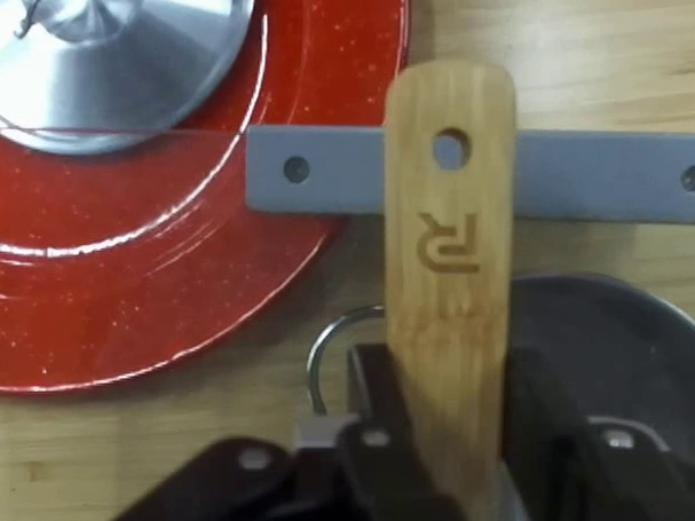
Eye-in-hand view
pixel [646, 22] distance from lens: 29.8 centimetres.
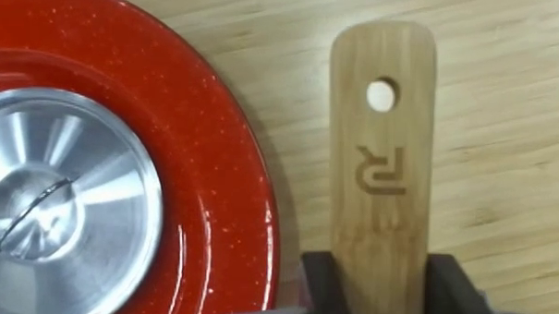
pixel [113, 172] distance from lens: 32.2 centimetres.
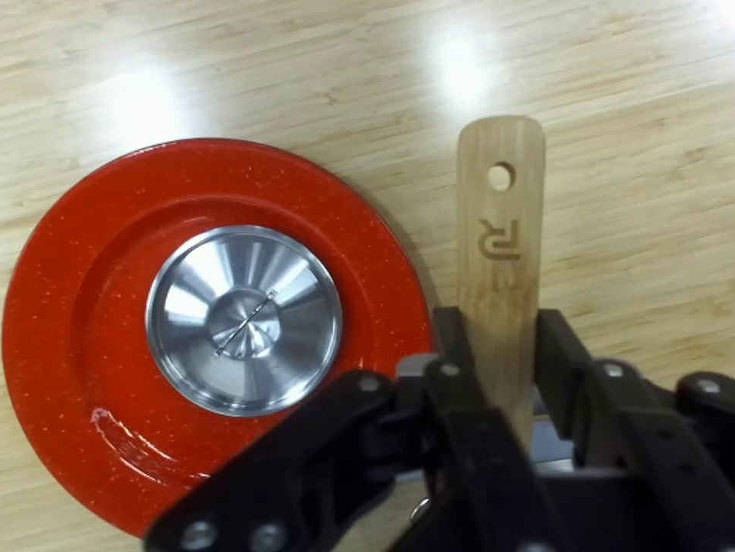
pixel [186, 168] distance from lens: 33.5 centimetres.
